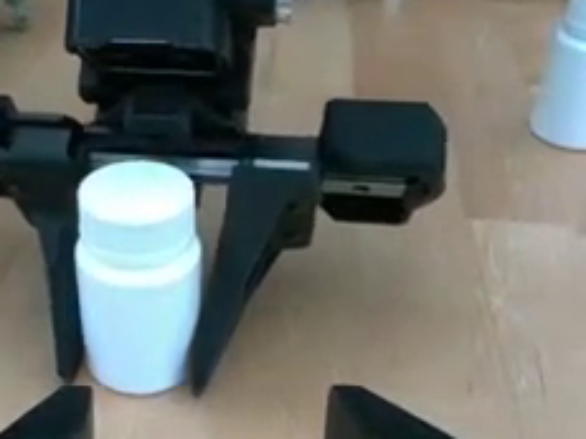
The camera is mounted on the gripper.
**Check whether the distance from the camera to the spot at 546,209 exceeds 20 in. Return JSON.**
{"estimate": false}

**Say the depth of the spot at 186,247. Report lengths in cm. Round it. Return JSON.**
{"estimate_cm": 25}

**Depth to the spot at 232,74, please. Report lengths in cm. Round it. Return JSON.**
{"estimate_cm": 27}

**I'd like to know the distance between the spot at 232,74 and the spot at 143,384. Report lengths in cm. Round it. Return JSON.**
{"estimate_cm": 10}

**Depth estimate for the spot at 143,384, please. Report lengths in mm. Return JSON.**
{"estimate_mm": 264}

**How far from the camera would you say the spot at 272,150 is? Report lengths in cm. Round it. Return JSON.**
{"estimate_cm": 28}

